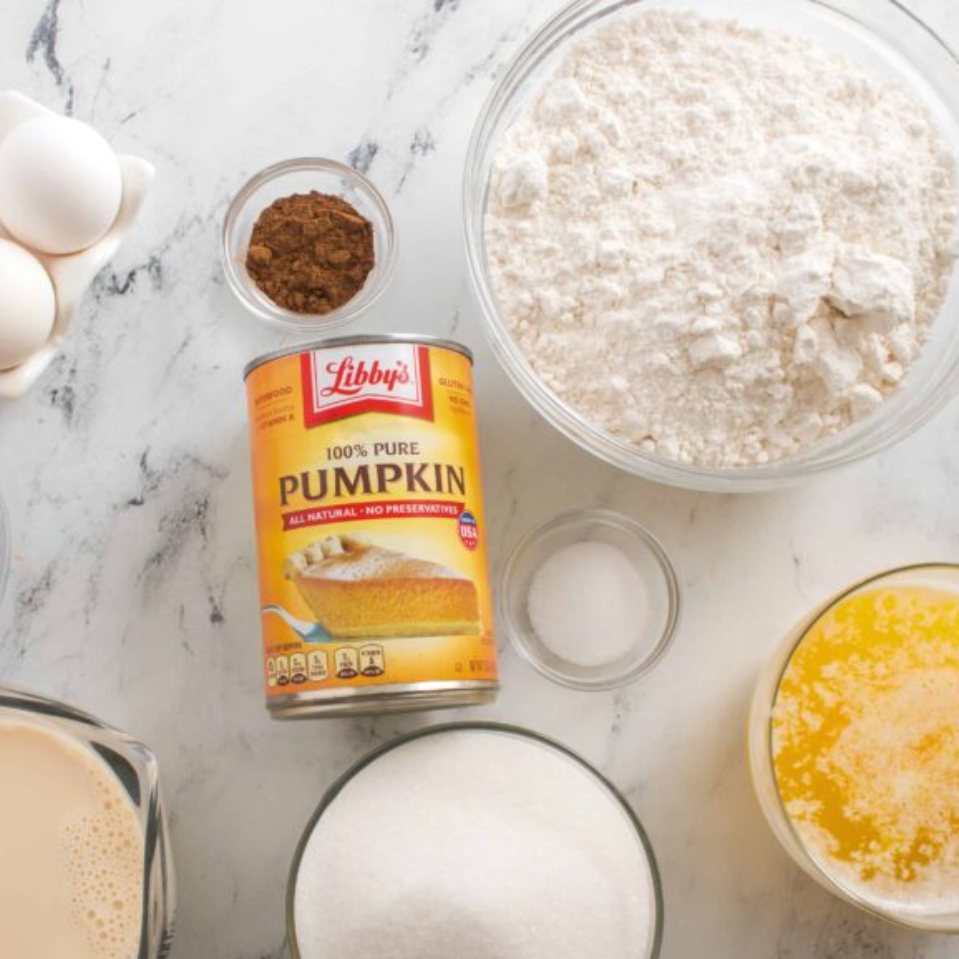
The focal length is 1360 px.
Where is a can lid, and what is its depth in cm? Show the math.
Position in the image: (357, 344)
Opposite edges: (243, 367), (467, 347)
Span in the image = √((467 - 243)² + (367 - 347)²) = 225 px
Physical span ≈ 6.8 cm
Depth = focal length × physical span / span in the image = 1360 × 6.8 / 225 = 41.1 cm
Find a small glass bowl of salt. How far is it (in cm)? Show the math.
Position in the image: (591, 598)
Opposite edges: (546, 520), (634, 681)
Span in the image = √((634 - 546)² + (681 - 520)²) = 183 px
Physical span ≈ 6.3 cm
Depth = focal length × physical span / span in the image = 1360 × 6.3 / 183 = 46.8 cm
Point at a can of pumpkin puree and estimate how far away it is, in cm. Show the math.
Position in the image: (369, 528)
Opposite edges: (359, 339), (382, 709)
Span in the image = √((382 - 359)² + (709 - 339)²) = 371 px
Physical span ≈ 11.2 cm
Depth = focal length × physical span / span in the image = 1360 × 11.2 / 371 = 41.1 cm
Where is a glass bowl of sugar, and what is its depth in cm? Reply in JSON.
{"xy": [473, 913], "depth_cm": 40.0}
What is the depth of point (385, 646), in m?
0.407
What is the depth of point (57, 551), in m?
0.485
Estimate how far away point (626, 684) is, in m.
0.475
